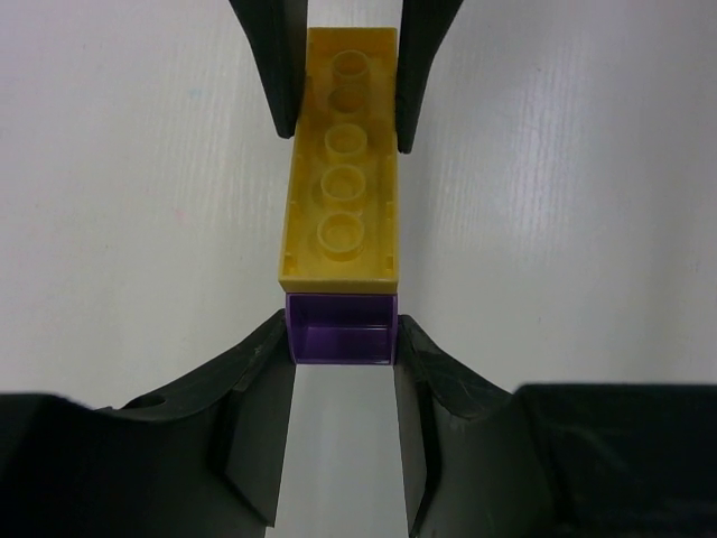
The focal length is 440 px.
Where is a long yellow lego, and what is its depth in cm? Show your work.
Position in the image: (340, 246)
Opposite edges: (292, 160), (396, 160)
Size in the image = 396 − 292 = 104 px
True size ≈ 3.2 cm
Distance = focal length × true size ÷ size in the image = 440 × 3.2 ÷ 104 = 13.5 cm
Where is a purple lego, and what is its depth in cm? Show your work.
Position in the image: (334, 330)
Opposite edges: (288, 328), (397, 328)
Size in the image = 397 − 288 = 109 px
True size ≈ 3.3 cm
Distance = focal length × true size ÷ size in the image = 440 × 3.3 ÷ 109 = 13.3 cm
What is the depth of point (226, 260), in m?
0.25
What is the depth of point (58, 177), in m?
0.25
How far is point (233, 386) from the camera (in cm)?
8.5
